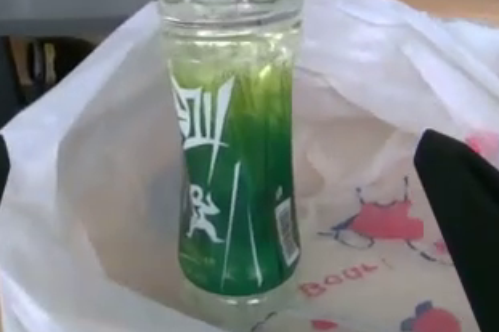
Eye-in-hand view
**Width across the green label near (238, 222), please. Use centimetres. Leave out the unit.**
5.5

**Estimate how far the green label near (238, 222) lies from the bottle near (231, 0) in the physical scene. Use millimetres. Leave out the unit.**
110

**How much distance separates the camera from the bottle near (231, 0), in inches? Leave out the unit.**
8.8

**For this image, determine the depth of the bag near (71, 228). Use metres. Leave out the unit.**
0.257

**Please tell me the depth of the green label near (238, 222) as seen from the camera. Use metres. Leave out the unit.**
0.272

